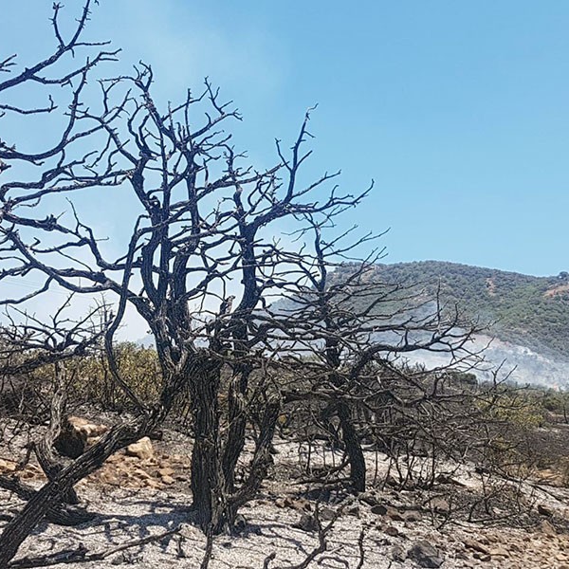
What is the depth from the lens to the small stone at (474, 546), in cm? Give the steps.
Edge pixels: (463, 541), (489, 551)
Actual span parallel to the image plane: about 26.1 cm
Apparent span = sqrt((489 - 463)^2 + (551 - 541)^2) = 28 px
Focal length: about 670 px
Depth = focal length * actual span / apparent span = 670 * 26.1 / 28 = 624.5 cm
